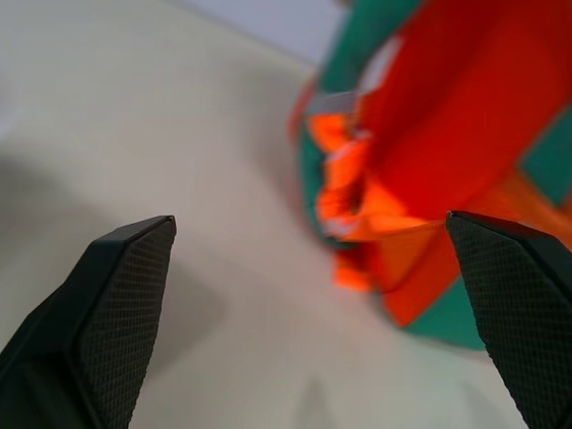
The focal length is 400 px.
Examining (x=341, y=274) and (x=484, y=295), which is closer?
(x=484, y=295)

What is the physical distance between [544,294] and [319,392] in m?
0.15

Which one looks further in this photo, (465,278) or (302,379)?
(302,379)

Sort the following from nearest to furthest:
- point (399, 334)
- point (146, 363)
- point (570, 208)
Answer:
point (146, 363) → point (570, 208) → point (399, 334)

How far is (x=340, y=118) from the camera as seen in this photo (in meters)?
0.26

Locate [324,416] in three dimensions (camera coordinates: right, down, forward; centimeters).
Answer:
(1.8, 9.5, 19.1)

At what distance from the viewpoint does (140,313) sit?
3.07 inches

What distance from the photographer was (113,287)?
0.07m

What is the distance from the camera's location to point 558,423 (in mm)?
66

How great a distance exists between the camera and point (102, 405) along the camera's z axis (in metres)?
0.06

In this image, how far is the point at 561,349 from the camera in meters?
0.07

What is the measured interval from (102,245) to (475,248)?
8.0 cm

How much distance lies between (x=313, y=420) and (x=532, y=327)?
0.14 m

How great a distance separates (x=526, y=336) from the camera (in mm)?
73

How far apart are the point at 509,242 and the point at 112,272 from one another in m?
0.07

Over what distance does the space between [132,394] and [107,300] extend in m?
0.02

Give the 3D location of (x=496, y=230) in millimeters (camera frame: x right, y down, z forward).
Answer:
(44, 3, 84)

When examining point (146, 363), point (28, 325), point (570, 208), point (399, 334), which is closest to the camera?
point (28, 325)

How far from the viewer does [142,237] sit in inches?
3.16

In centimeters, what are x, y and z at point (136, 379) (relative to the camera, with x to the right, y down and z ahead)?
(-2.8, 3.2, 7.6)

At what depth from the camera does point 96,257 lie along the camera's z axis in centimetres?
7.1

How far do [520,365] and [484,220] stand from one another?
0.107ft

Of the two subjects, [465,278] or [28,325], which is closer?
[28,325]
